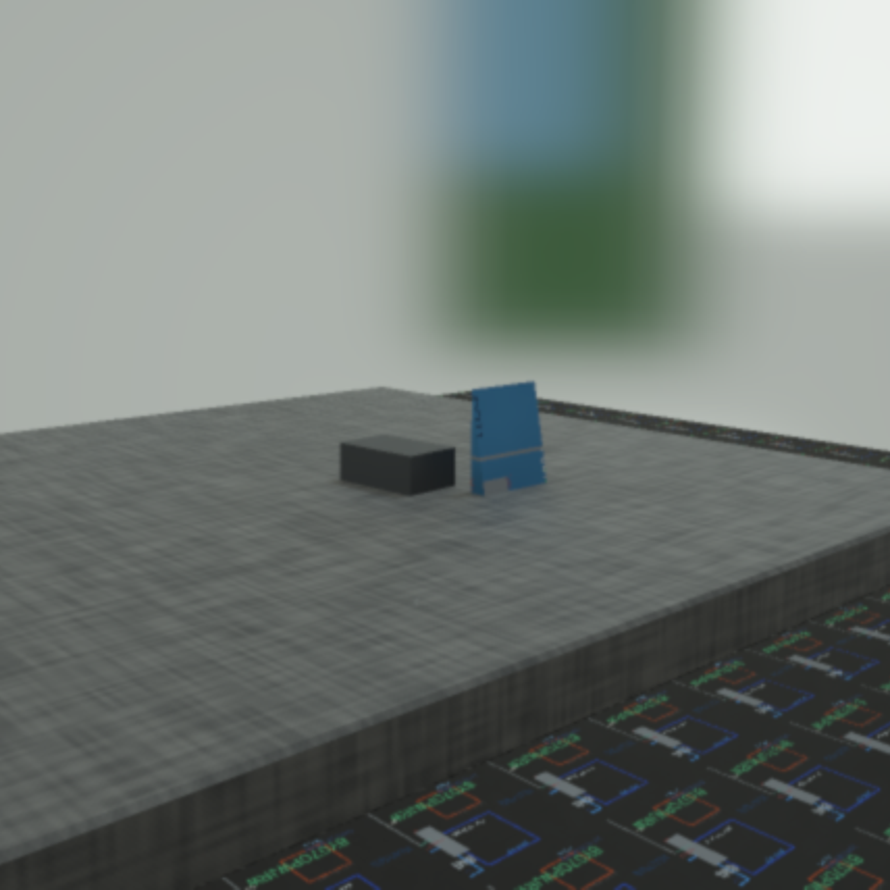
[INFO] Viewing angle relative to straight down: 79 degrees
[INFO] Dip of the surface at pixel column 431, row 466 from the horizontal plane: 90 degrees
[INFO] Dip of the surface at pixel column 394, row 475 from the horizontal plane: 90 degrees
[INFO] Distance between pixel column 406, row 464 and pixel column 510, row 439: 5.9cm
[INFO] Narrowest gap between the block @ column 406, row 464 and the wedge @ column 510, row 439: 1.7cm
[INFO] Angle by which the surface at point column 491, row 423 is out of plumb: 11 degrees
